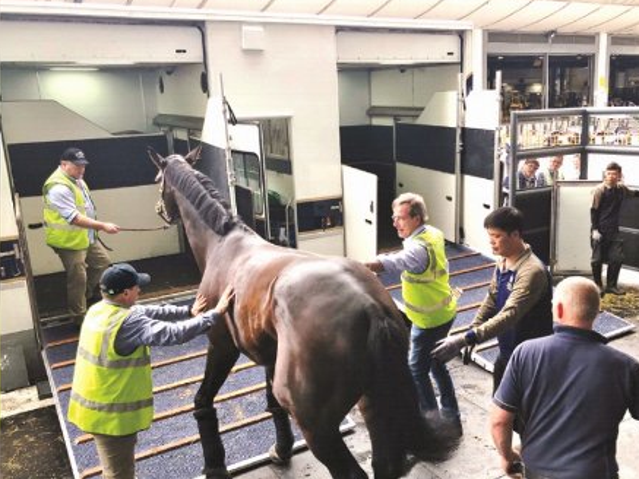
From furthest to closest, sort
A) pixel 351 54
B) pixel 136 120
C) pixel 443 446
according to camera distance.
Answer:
pixel 136 120 > pixel 351 54 > pixel 443 446

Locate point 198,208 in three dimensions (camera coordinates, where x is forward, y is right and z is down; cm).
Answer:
(406, -78, -20)

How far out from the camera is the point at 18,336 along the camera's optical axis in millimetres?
5526

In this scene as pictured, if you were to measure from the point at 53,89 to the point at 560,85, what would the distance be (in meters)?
9.06

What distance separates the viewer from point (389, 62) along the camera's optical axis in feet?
24.9

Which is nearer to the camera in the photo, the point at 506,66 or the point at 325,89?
the point at 325,89

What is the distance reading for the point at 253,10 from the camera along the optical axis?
6471 millimetres

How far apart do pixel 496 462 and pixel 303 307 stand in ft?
6.21

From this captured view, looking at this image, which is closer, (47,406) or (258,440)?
(258,440)

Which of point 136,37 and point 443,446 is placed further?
point 136,37

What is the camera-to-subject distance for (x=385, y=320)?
2.79 m

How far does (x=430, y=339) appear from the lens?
12.9ft

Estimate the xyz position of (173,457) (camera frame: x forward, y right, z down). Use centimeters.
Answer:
(404, -94, 142)

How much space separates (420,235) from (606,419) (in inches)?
72.3

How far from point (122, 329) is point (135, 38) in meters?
4.14

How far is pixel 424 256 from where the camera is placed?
12.2 ft

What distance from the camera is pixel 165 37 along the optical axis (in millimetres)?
6375

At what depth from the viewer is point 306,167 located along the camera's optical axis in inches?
283

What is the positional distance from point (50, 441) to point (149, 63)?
3825mm

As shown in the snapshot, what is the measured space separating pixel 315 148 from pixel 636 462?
4808 mm

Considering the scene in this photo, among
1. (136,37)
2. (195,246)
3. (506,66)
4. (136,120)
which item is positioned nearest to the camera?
(195,246)

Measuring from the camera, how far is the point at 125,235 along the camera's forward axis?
320 inches

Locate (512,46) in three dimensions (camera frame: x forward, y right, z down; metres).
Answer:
(10.08, 3.27, -3.28)
